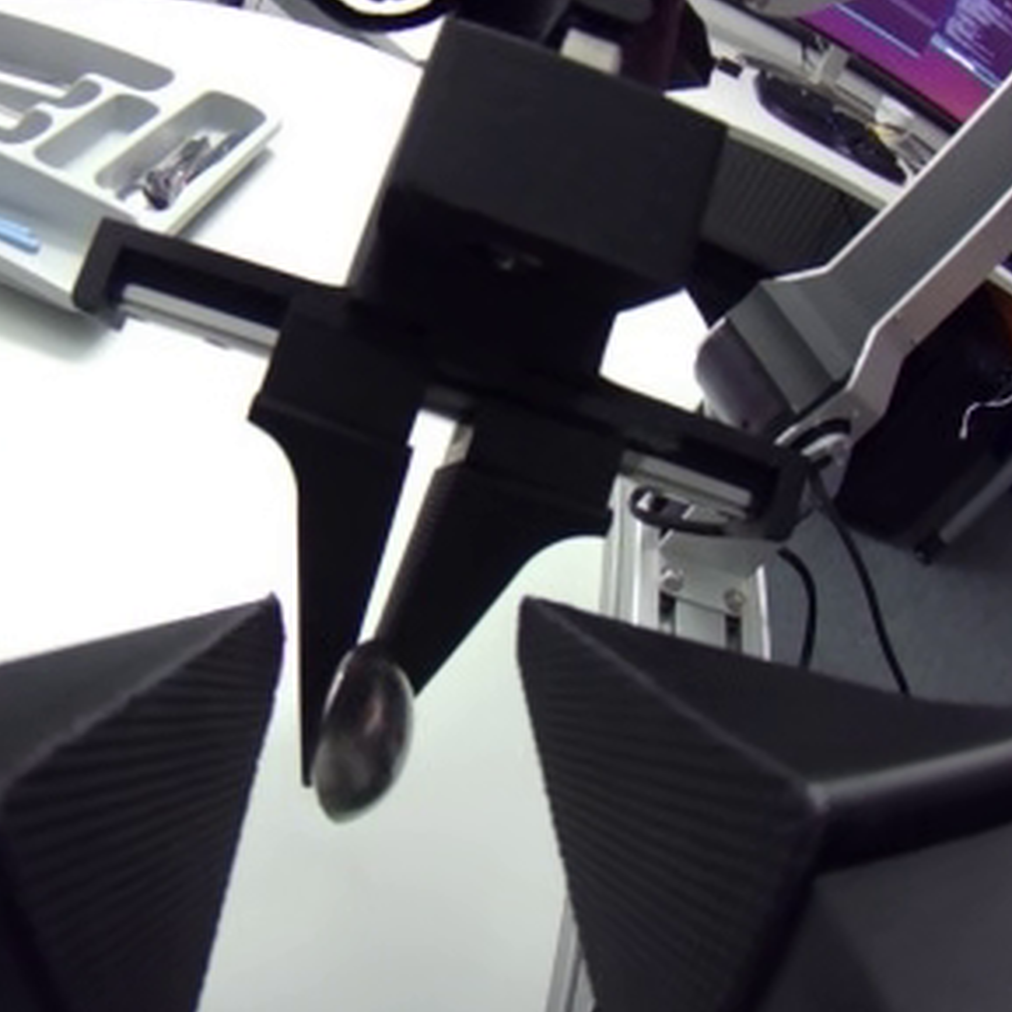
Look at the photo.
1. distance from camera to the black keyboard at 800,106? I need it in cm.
127.0 centimetres
